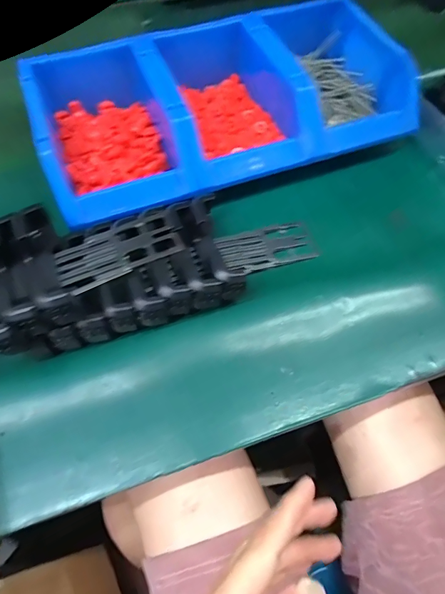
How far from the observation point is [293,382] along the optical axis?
1.062ft

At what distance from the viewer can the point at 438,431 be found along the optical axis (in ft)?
1.274

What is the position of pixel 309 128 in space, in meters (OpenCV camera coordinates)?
(0.083, -0.160, 0.382)

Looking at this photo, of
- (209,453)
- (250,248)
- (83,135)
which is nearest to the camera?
(209,453)

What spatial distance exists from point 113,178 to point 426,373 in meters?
0.332

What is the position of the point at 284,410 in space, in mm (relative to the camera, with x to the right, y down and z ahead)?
(50, 90, 317)

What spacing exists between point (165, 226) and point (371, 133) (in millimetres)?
233

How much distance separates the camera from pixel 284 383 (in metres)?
0.324

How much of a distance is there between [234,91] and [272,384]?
34.4 centimetres

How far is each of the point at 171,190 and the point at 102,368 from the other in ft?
0.551

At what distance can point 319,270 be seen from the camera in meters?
0.373

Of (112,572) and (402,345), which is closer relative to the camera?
(402,345)

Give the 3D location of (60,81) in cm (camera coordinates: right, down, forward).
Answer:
(-16.6, -22.1, 40.9)

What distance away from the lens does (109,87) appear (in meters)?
0.432

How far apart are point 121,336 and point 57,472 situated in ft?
0.362

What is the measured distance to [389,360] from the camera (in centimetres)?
33.1

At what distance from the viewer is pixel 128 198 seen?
1.177ft

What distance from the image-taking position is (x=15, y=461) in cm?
29.7

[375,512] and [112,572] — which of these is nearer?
[375,512]

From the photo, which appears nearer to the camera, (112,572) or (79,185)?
(79,185)

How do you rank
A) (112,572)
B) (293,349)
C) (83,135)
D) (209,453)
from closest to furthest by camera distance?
(209,453) → (293,349) → (83,135) → (112,572)

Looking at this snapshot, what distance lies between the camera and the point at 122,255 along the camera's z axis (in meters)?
0.322

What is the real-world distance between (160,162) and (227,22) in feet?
0.569
